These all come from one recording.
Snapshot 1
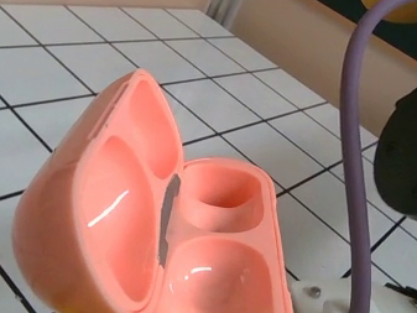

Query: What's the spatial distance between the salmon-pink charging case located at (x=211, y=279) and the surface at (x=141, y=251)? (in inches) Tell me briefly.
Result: Roughly 0.5 inches.
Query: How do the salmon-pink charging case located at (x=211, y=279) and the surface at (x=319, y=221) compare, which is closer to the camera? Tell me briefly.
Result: Looks like the salmon-pink charging case located at (x=211, y=279).
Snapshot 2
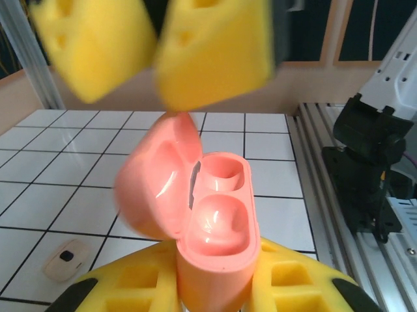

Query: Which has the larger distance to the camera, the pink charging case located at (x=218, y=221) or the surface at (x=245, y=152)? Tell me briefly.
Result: The farther one is the surface at (x=245, y=152).
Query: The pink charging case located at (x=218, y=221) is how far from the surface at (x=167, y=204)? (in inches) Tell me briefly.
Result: The distance is about 0.7 inches.
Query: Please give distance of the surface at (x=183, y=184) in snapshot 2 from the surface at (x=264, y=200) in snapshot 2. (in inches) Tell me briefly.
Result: My estimate is 14.6 inches.
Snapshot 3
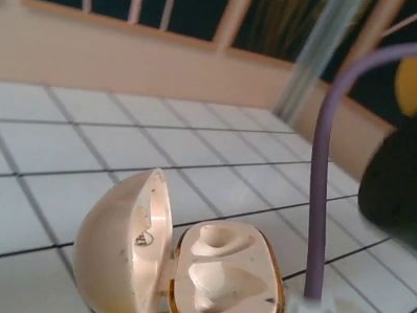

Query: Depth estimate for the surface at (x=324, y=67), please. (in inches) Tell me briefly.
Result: The surface at (x=324, y=67) sits about 35.3 inches away.
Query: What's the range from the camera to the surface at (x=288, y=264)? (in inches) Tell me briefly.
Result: Its depth is about 18.0 inches.
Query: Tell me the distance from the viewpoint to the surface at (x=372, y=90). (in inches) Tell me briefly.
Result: Close to 32.5 inches.
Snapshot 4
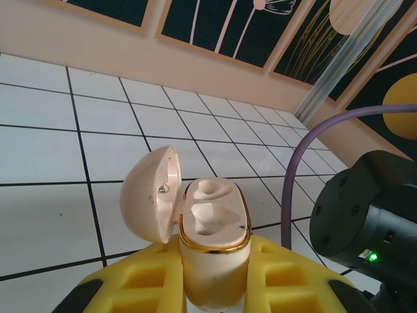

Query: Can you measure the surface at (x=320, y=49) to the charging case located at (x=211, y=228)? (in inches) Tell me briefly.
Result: Estimated: 32.4 inches.
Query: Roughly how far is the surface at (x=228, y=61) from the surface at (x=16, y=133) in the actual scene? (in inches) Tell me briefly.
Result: Somewhere around 19.1 inches.
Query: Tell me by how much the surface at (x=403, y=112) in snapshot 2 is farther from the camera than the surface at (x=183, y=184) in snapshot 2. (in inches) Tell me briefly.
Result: 9.6 inches.
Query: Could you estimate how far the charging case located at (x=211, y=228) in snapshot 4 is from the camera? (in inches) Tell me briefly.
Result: Somewhere near 3.2 inches.
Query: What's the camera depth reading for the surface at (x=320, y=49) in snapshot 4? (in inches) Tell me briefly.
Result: About 29.7 inches.
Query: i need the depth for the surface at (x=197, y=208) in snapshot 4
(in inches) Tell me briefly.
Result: I'd estimate 3.4 inches.
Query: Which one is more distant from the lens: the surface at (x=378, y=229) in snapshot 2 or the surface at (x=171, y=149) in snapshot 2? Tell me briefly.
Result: the surface at (x=378, y=229) in snapshot 2
